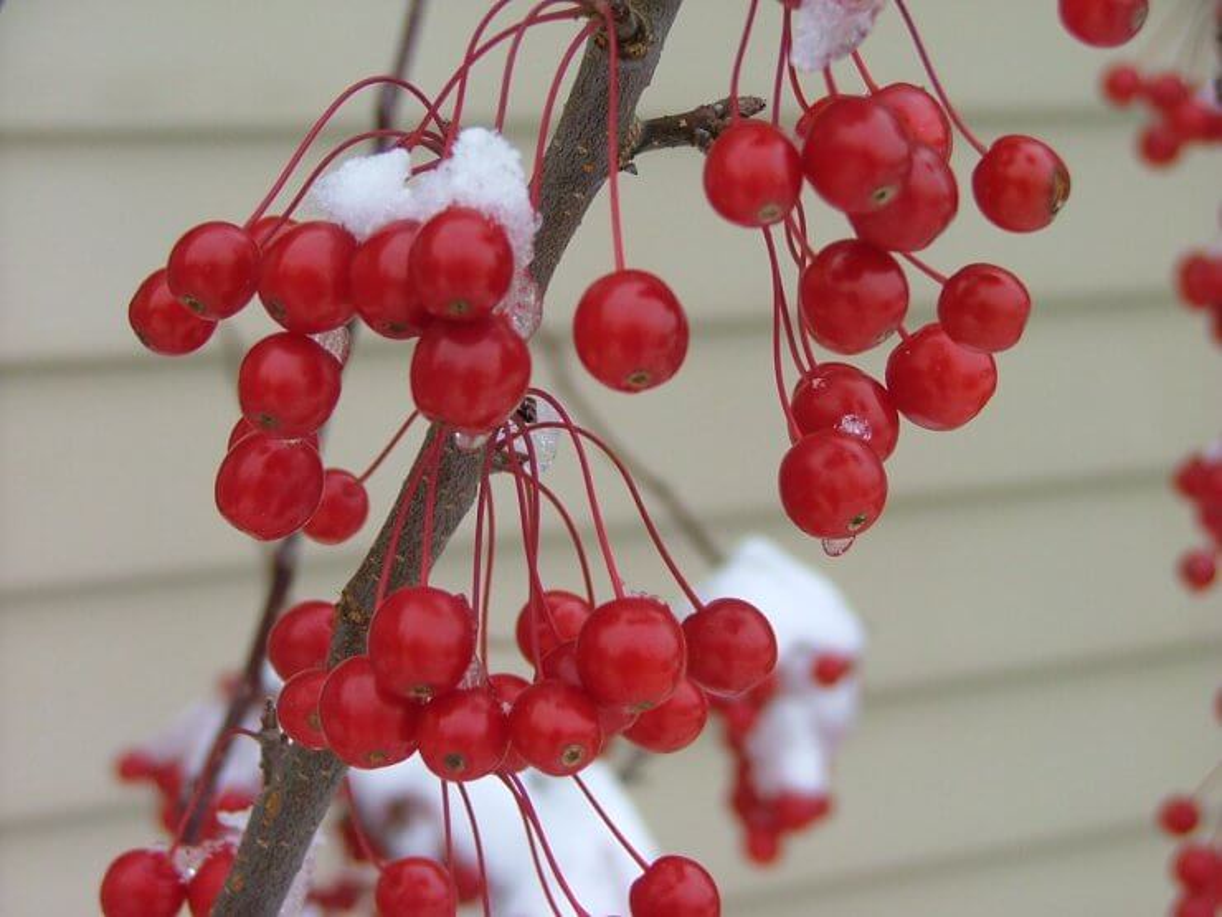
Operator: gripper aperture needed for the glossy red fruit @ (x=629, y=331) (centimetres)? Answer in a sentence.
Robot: The real-world width of the glossy red fruit @ (x=629, y=331) is close to 1.0 cm.
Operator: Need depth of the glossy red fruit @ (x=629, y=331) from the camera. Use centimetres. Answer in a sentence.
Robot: The distance from the camera to the glossy red fruit @ (x=629, y=331) is 19.0 cm.
